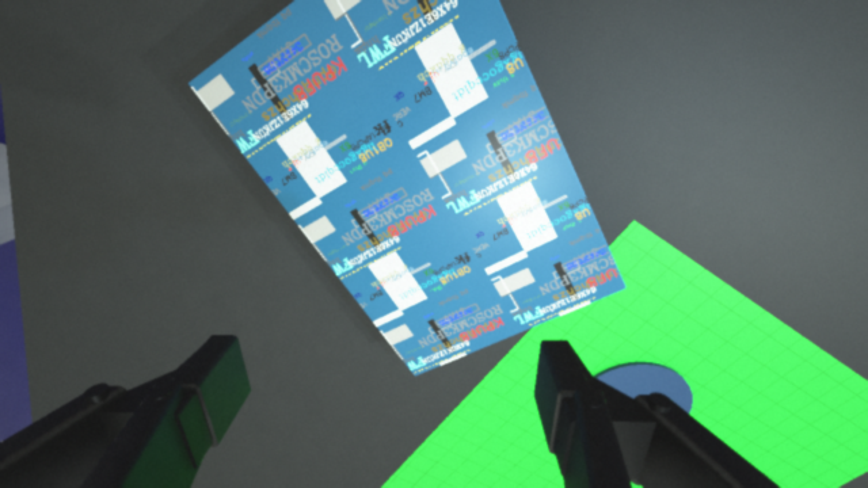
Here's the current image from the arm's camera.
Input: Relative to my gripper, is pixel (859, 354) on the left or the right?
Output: right
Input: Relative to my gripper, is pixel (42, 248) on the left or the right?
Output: left
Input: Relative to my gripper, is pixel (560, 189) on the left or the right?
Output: right
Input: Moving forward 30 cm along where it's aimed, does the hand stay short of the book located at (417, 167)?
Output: no
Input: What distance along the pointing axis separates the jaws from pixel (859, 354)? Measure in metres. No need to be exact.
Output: 0.17
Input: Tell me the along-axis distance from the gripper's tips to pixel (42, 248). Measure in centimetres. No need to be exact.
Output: 18
